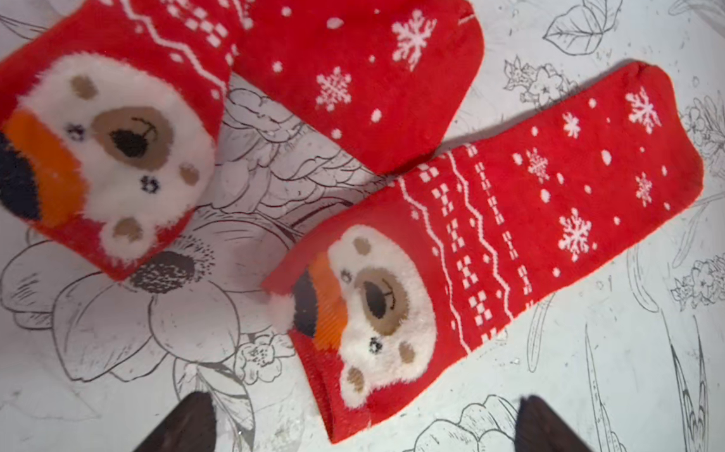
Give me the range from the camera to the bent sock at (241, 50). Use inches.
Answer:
It's roughly 6.4 inches from the lens.
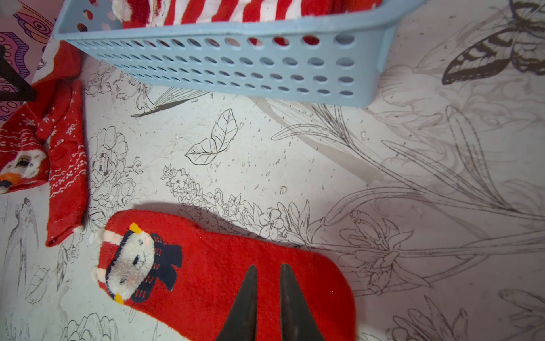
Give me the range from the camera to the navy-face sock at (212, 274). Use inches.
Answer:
It's roughly 6.0 inches from the lens.
